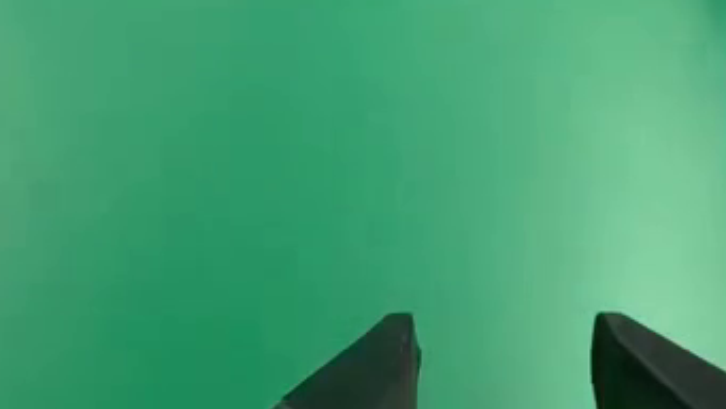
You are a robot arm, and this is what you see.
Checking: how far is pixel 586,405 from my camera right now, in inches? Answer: That's 7.5in.
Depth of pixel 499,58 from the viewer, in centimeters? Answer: 20.1cm.
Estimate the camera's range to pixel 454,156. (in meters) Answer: 0.186m or so.
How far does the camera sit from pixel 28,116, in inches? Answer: Looks like 5.4in.
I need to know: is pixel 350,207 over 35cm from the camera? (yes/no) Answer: no
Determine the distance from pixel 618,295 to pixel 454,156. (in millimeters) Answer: Just about 69mm.
